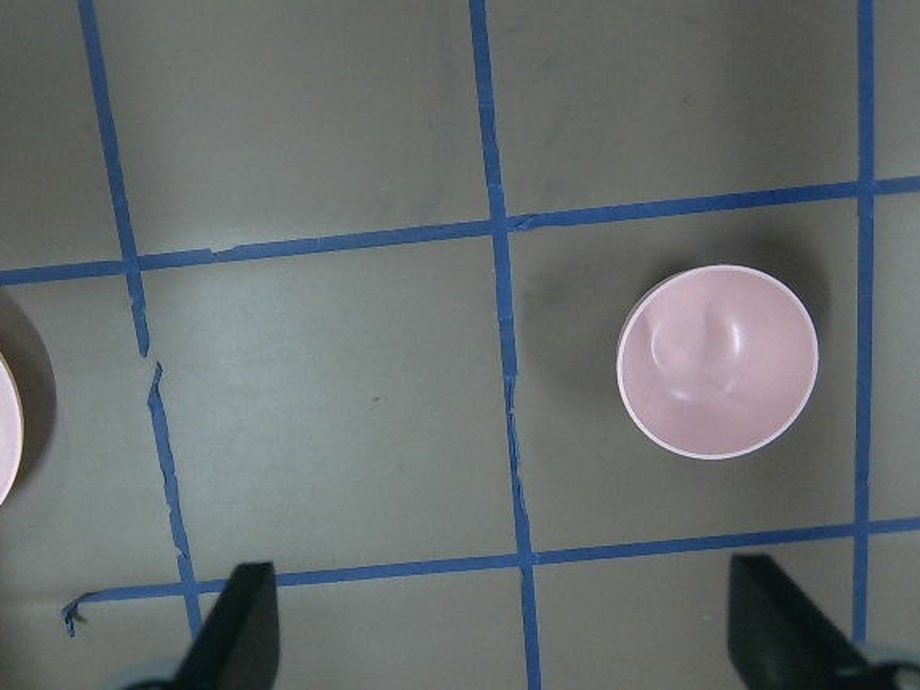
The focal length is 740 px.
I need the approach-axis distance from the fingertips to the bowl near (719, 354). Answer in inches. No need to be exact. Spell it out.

thirteen inches

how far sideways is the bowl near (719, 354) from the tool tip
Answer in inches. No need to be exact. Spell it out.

seven inches right

